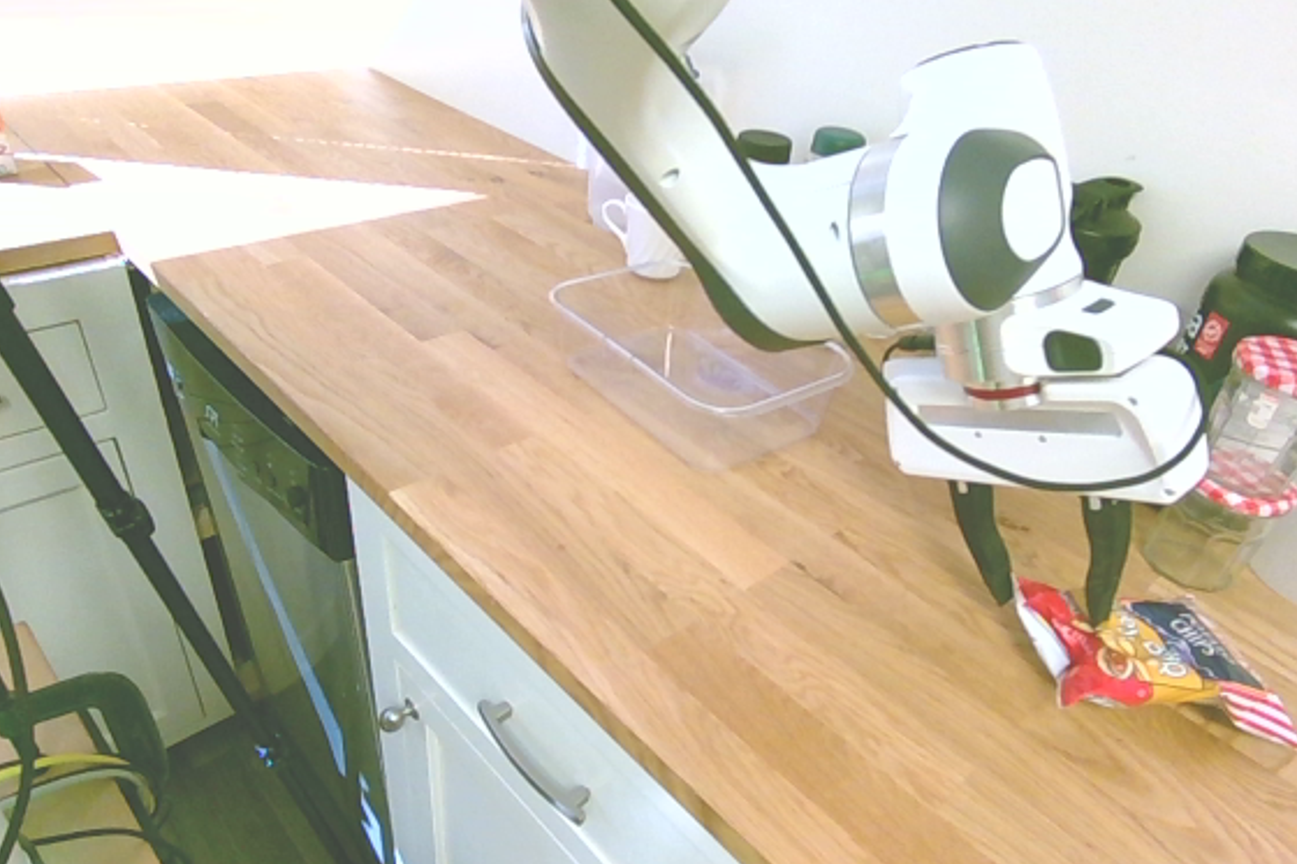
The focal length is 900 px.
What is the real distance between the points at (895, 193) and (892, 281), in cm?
4.0
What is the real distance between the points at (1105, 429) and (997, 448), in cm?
7.3
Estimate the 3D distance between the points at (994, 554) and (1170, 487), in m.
0.150
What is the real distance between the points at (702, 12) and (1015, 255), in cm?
18.8
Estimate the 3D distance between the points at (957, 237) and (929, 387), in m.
0.191
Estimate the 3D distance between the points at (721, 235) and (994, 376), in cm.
17.9
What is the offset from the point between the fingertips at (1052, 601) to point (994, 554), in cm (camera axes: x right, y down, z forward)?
-3.1, -3.0, 1.9
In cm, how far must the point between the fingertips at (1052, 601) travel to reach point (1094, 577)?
5.1
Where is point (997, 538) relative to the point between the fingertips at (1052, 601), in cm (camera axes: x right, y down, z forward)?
-3.0, -4.1, 1.8
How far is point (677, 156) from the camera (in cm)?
42.0
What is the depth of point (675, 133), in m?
0.415
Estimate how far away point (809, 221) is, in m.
0.446
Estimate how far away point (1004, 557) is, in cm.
62.2
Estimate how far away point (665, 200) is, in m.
0.438
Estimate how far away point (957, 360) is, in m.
0.524
